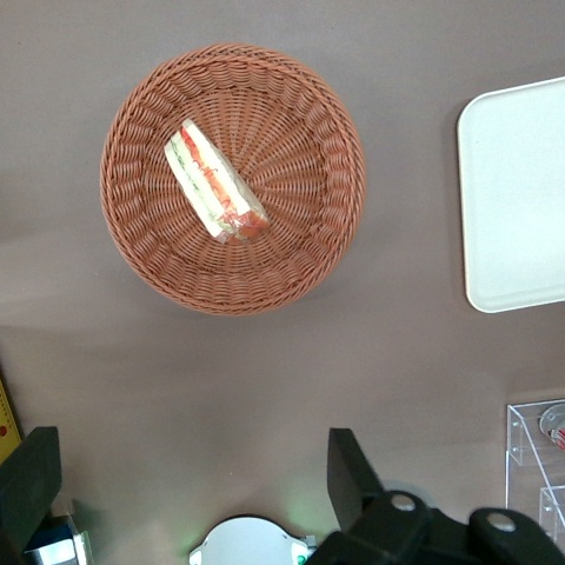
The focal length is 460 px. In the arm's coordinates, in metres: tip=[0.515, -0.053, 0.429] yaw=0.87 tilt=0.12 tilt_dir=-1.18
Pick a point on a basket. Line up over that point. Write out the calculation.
Basket: pixel (268, 112)
Going straight down, the gripper lands at: (238, 239)
Offset right in the picture ≈ 0.037 m
Offset up in the picture ≈ 0.146 m
Picture right, in the arm's axes = (cos(yaw), sin(yaw)) = (cos(0.87), sin(0.87)) = (0.645, 0.764)
Picture up, in the arm's axes = (-sin(yaw), cos(yaw)) = (-0.764, 0.645)
Move = offset right × picture right + offset up × picture up = 0.037 × (0.645, 0.764) + 0.146 × (-0.764, 0.645) = (-0.088, 0.122) m
New position = tip + move = (0.515, -0.053) + (-0.088, 0.122) = (0.427, 0.069) m
Length of the move = √((-0.088)² + 0.122²) = 0.150 m
Lined up before moving (within 0.02 m)? 0.150 ≥ 0.02, so no
